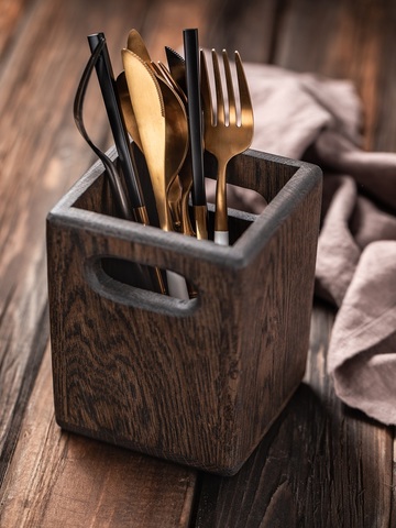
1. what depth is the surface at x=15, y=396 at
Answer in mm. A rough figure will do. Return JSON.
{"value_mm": 964}
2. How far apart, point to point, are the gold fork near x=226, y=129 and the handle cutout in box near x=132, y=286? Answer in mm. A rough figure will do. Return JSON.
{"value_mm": 101}
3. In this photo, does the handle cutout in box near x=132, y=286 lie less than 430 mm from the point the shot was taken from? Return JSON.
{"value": false}
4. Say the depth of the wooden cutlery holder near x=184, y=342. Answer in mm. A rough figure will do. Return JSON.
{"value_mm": 857}
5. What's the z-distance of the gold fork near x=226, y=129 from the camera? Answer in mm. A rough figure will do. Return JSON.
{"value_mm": 898}
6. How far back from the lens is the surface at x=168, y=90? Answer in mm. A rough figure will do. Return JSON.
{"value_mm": 881}
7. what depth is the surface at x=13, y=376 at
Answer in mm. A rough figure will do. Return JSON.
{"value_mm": 979}
